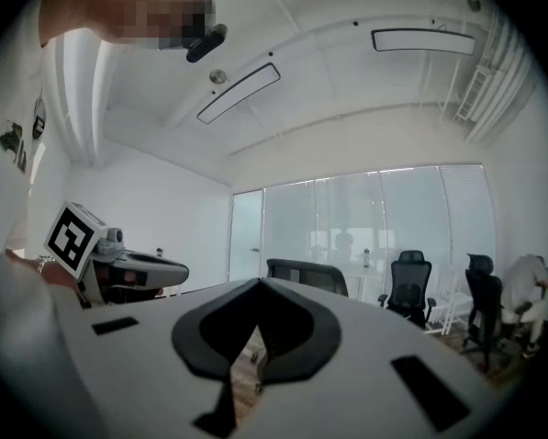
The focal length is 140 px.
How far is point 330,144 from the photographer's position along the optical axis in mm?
2385

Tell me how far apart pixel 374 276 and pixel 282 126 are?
10.217 ft

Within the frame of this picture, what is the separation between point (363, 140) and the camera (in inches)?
81.49

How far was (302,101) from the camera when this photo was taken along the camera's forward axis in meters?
1.847

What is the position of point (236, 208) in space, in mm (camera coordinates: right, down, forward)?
(-955, -288, 3430)

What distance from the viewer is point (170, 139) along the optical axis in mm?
2174

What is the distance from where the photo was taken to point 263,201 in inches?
119.18

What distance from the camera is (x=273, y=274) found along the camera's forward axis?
0.533 m

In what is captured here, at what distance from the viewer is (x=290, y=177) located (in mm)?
2747

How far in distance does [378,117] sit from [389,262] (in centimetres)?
261.3

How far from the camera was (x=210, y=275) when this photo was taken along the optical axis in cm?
285.8

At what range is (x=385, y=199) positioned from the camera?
1.859m

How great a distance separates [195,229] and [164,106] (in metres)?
2.422

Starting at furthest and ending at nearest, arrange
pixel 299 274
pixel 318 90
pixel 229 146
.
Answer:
1. pixel 229 146
2. pixel 318 90
3. pixel 299 274

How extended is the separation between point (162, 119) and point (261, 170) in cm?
238.2

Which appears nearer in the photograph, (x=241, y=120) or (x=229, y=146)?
(x=241, y=120)

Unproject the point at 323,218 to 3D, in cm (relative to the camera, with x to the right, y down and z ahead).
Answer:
(85.9, -1.9, 233.9)

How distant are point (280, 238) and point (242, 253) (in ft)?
3.426

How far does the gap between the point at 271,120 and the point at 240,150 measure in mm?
1362

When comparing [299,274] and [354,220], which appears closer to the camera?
[299,274]

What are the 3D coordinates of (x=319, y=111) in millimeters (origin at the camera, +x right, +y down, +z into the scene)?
(840, -1909, 2021)

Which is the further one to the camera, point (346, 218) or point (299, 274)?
point (346, 218)

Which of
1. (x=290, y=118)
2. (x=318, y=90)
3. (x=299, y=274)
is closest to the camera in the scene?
(x=299, y=274)
